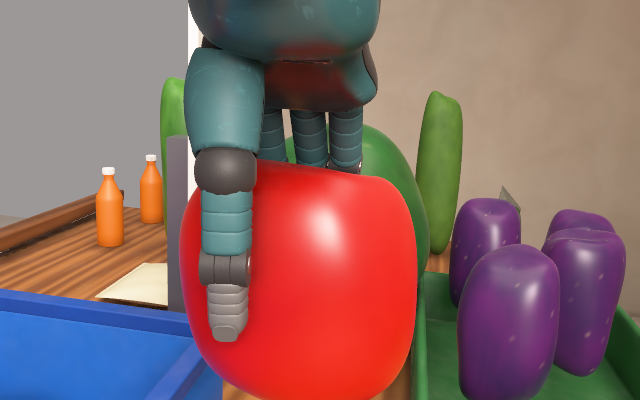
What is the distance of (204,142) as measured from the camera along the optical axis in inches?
7.32

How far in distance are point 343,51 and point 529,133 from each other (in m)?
3.23

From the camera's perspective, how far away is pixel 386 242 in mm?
210

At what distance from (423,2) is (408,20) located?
0.415ft

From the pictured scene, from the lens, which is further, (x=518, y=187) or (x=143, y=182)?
(x=518, y=187)

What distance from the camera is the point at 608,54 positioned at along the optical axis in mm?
2995

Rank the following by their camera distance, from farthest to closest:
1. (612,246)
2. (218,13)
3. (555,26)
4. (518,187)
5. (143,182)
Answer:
(518,187) → (555,26) → (143,182) → (612,246) → (218,13)

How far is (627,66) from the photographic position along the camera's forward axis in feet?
9.82

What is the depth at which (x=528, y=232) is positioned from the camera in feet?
10.76

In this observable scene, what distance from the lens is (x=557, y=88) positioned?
10.096ft

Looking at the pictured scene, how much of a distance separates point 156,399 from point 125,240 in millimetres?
1125

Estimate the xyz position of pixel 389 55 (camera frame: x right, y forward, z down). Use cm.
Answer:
(40.9, 319.5, -85.1)

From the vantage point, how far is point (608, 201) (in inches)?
124.54

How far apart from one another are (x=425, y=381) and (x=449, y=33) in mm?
2739

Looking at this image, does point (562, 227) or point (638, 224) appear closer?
point (562, 227)

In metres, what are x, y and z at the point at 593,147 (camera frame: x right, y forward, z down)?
(1.570, 3.113, -0.301)

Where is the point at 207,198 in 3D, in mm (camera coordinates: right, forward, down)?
(-39, 188, -1)

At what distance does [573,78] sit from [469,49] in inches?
23.60

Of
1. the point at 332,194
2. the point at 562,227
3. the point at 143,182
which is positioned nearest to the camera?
the point at 332,194

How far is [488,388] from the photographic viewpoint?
69.6 cm

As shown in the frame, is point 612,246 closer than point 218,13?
No

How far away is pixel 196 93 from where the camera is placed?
0.620 ft

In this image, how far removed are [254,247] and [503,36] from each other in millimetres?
3196
